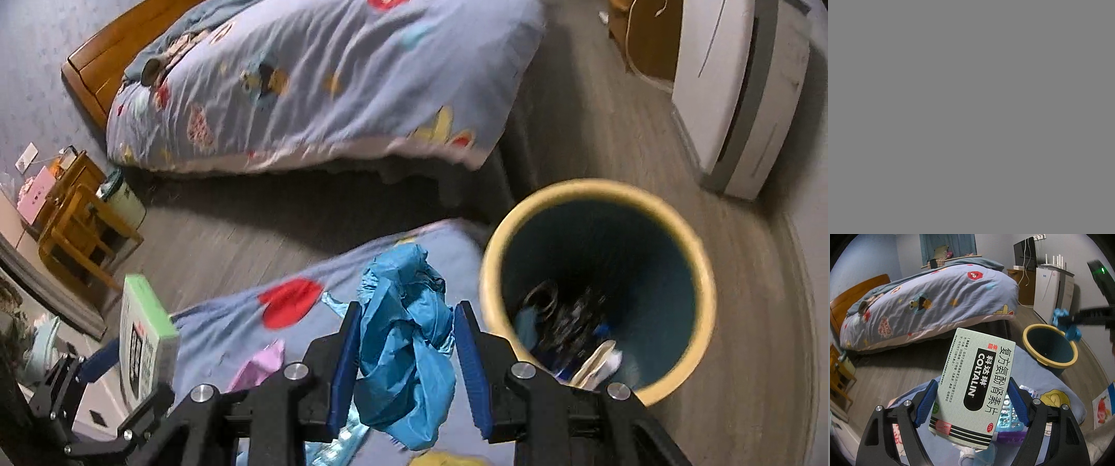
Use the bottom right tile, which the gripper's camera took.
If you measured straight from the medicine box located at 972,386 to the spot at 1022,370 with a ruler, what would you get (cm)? about 26.9 centimetres
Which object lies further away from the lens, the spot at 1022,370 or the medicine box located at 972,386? the spot at 1022,370
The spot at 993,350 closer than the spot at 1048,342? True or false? true
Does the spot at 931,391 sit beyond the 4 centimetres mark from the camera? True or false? true
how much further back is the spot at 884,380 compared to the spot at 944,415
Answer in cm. about 52.8 centimetres
